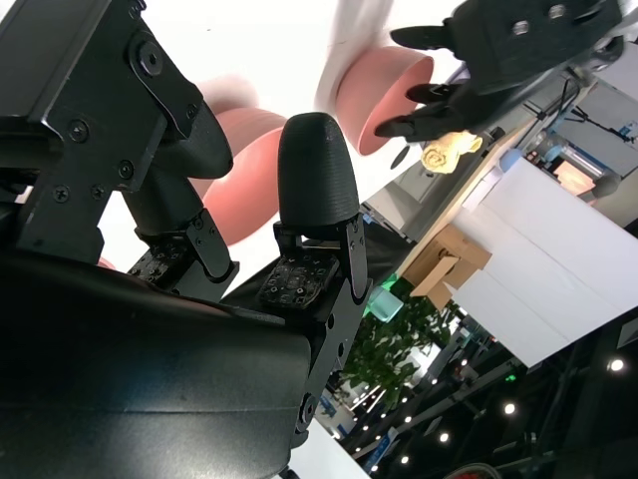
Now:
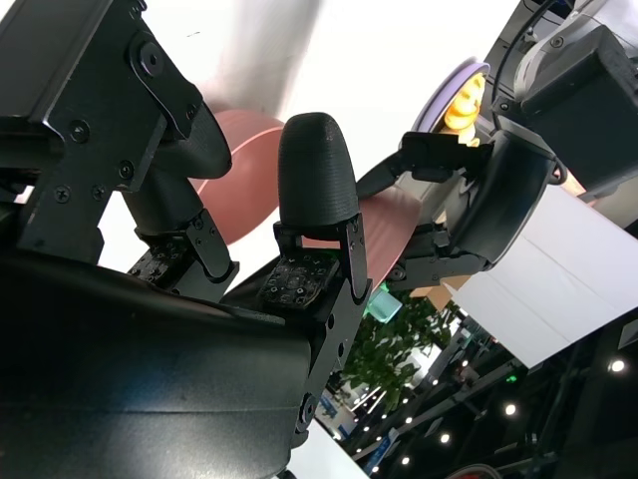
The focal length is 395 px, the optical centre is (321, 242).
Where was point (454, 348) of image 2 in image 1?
[453, 348]
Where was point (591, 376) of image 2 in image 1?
[590, 375]
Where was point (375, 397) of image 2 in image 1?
[374, 396]
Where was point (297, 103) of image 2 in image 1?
[299, 101]
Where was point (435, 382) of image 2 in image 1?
[434, 381]
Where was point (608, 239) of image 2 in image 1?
[608, 239]
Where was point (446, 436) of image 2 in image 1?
[445, 435]
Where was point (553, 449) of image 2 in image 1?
[552, 448]
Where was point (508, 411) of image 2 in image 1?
[508, 410]
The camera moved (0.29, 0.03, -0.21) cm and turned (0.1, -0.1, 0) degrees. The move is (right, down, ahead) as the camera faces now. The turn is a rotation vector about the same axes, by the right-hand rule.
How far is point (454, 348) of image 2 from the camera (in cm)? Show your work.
Same point in image 1: (453, 348)
Lens distortion: small
Without the rotation = (453, 348) rotated by (-0.1, 0.1, 0) degrees = (454, 349)
Shift in y = 349 - 348 = 1 px, too small to triangulate
Depth ≈ 477.0 cm
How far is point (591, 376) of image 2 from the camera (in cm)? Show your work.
Same point in image 1: (590, 375)
Lens distortion: small
Without the rotation = (590, 375) rotated by (-0.1, 0.1, 0) degrees = (591, 376)
Shift in x = 591 - 591 = 0 px, too small to triangulate
Depth ≈ 363.8 cm
